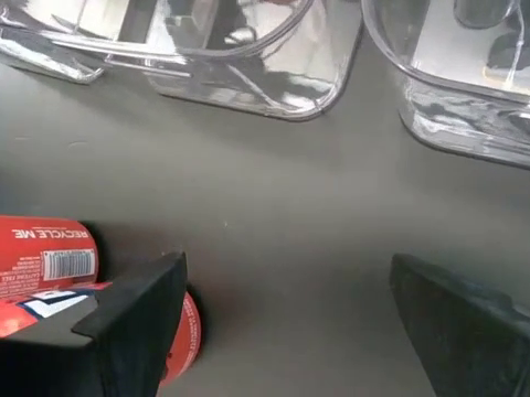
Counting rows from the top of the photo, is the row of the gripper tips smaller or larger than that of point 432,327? Smaller
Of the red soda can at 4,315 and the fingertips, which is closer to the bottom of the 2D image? The red soda can at 4,315
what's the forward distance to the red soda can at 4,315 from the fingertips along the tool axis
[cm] 1.3 cm
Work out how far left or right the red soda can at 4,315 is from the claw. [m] Left: 0.104 m
